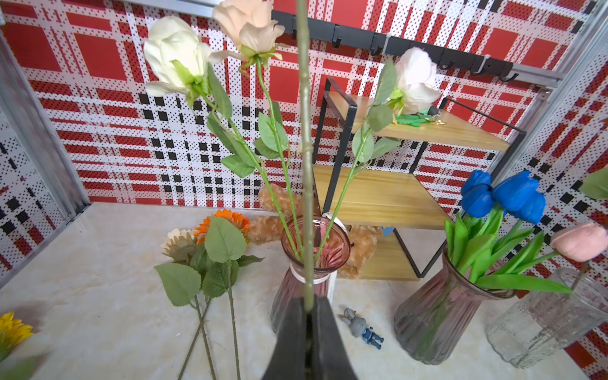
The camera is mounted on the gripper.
What's the 3D distance the surface at (204, 325) to the surface at (286, 81) in cm? Just the number. -> 49.5
How far off is the surface at (204, 325) from whoever took this picture in cm? Just the number. -> 38.7
What's the range from the camera to the surface at (548, 188) in cm? Just the number. -> 56.0
What's the depth to the surface at (321, 227) in cm? Just the number. -> 34.1
